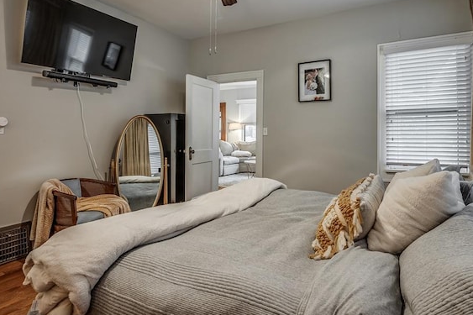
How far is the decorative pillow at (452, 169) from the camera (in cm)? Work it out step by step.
Endpoints: (442, 168), (462, 179)
True span: about 14.4 cm
Span in the image = sqrt((462 - 442)^2 + (179 - 168)^2) = 23 px
Focal length: about 290 px
Depth = focal length * true span / span in the image = 290 * 14.4 / 23 = 181.6 cm
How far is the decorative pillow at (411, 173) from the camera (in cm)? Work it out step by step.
Endpoints: (387, 185), (440, 166)
True span: about 31.3 cm
Span in the image = sqrt((440 - 387)^2 + (185 - 166)^2) = 56 px
Depth = focal length * true span / span in the image = 290 * 31.3 / 56 = 162.1 cm
